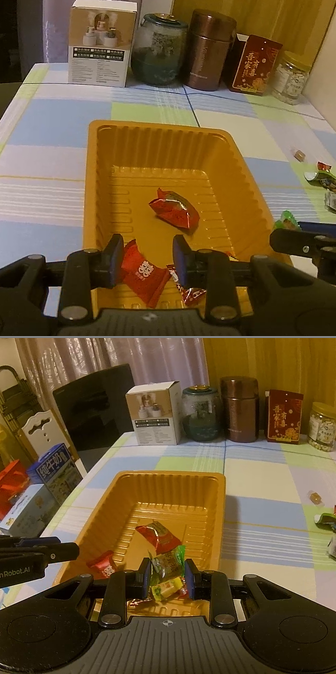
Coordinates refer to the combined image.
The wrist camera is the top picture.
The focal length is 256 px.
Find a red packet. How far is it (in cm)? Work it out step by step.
Location: (171, 209)
Edge pixels: (168, 223), (183, 197)
Span in pixels = √((183 − 168)² + (223 − 197)²) = 30 px
Real span ≈ 3.6 cm
Depth = focal length × real span ÷ span in pixels = 256 × 3.6 ÷ 30 = 30.7 cm
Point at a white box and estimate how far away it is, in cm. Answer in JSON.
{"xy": [101, 45], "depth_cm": 47.4}
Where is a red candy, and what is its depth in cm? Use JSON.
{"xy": [144, 271], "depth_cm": 24.4}
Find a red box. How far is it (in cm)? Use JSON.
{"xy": [255, 64], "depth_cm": 57.1}
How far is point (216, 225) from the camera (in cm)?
33.7
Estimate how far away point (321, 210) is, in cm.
37.9
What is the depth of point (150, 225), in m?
0.320
